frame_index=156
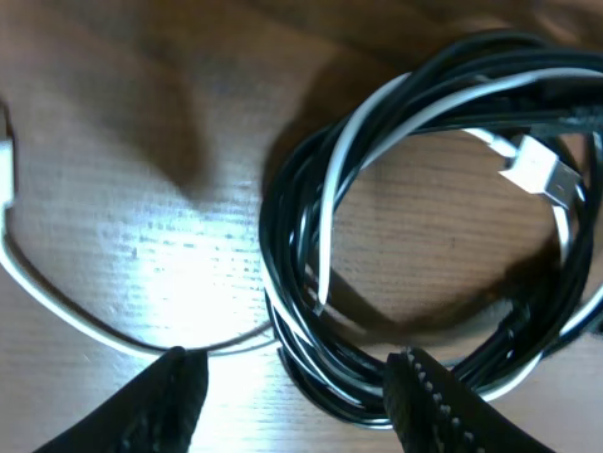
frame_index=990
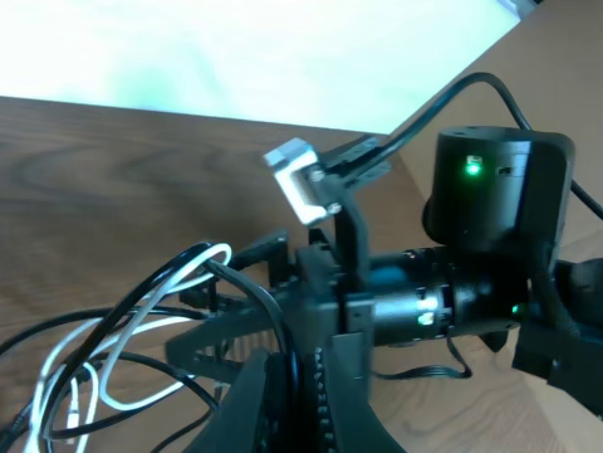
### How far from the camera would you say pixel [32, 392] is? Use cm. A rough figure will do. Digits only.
34

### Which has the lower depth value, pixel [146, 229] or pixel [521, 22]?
pixel [146, 229]

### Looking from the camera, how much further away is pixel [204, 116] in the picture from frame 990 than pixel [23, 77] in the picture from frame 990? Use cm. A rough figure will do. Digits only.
20

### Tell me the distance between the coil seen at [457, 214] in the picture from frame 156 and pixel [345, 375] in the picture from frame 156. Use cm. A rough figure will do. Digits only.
7

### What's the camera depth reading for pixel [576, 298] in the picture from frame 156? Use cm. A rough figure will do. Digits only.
14

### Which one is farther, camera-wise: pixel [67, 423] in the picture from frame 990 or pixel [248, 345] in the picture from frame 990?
pixel [67, 423] in the picture from frame 990

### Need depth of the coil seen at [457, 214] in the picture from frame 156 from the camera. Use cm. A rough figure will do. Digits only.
14

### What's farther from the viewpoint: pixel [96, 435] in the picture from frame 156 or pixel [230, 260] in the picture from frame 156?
pixel [230, 260] in the picture from frame 156

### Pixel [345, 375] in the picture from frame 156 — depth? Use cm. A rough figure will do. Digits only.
14

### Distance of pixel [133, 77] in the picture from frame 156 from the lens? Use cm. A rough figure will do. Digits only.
10

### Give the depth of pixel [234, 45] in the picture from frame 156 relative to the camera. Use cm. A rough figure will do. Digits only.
10

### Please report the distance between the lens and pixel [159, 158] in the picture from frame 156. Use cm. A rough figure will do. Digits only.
11

